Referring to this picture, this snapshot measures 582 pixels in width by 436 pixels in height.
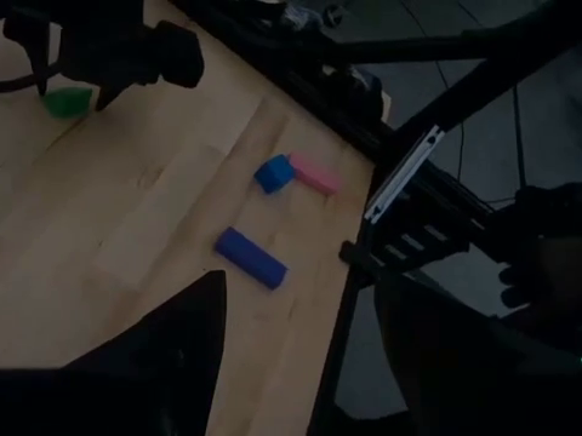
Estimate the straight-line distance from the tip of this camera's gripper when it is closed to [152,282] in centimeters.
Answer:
26.3

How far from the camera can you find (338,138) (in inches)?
22.91

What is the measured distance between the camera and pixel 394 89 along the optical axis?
106.40 inches

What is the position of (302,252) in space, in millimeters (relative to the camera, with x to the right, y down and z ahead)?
(12, 40, 452)

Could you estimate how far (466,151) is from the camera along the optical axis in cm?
290.1

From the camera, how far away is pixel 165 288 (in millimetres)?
342

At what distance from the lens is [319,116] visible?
573mm

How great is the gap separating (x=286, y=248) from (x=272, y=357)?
0.394ft

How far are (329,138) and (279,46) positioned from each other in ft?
0.471

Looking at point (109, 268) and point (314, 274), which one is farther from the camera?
point (314, 274)

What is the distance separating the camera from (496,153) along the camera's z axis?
319.0 cm

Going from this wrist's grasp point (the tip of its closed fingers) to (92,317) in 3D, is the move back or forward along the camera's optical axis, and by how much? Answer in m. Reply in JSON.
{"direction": "forward", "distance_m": 0.189}

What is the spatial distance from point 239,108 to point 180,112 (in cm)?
8.3

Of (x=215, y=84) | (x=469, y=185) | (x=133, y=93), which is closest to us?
(x=133, y=93)

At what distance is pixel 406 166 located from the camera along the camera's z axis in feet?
1.761

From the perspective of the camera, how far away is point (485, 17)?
423.8cm

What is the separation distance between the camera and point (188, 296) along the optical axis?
0.086m

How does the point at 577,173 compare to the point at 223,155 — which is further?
the point at 577,173

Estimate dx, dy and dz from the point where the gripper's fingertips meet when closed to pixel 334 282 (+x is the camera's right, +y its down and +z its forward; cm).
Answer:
(4.6, 5.5, 34.9)

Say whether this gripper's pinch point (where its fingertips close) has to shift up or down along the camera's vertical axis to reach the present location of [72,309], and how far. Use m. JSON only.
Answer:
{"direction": "down", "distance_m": 0.051}

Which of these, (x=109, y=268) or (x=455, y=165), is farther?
(x=455, y=165)

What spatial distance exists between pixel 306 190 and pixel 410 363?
0.414 meters

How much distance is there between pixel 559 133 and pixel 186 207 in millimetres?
4902

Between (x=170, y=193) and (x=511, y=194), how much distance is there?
316.4cm

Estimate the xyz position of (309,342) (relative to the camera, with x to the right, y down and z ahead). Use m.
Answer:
(0.019, 0.128, 0.406)

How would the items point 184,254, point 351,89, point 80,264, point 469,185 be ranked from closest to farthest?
point 80,264
point 184,254
point 351,89
point 469,185

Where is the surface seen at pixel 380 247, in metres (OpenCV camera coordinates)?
(0.160, 0.054, 0.720)
